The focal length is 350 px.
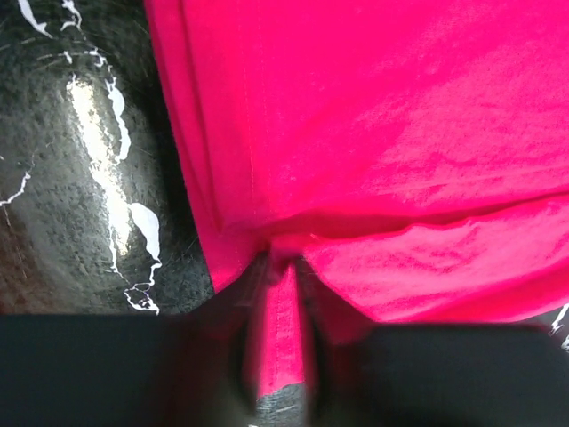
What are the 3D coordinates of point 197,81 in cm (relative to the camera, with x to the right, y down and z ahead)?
(-2.8, -4.4, 11.1)

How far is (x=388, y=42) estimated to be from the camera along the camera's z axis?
0.124 meters

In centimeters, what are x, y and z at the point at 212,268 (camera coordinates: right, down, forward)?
(-3.2, 2.2, 15.2)

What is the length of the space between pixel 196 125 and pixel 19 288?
9.2 cm

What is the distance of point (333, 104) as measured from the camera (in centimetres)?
13.1

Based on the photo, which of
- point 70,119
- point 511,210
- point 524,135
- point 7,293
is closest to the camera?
point 70,119

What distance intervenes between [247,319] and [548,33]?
6.44 inches

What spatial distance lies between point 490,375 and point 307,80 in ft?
0.371

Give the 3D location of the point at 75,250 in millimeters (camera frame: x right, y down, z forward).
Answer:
(-79, 13, 129)

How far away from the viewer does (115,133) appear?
113mm

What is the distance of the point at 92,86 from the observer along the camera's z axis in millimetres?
105

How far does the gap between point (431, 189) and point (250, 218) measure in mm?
87

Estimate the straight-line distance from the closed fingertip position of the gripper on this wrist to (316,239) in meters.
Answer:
0.020

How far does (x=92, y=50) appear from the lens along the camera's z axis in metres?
0.100

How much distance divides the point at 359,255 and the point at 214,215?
0.074 metres

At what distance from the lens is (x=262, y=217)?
5.68 inches

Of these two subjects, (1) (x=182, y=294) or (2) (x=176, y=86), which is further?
(1) (x=182, y=294)

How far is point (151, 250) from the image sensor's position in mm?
138

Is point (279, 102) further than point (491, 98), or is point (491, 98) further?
point (491, 98)

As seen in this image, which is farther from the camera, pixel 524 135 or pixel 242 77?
pixel 524 135

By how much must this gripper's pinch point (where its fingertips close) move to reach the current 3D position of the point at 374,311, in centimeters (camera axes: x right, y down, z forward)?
(5.3, 3.6, 5.1)

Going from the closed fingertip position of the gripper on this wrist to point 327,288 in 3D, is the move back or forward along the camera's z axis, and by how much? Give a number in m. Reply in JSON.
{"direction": "back", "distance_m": 0.048}

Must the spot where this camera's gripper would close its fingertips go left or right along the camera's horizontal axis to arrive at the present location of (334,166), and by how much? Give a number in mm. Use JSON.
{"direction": "right", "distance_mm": 22}

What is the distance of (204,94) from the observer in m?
0.114

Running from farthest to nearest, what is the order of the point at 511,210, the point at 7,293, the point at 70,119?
the point at 511,210 > the point at 7,293 > the point at 70,119

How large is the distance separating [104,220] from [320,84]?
0.093 metres

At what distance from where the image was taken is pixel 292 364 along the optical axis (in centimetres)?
19.5
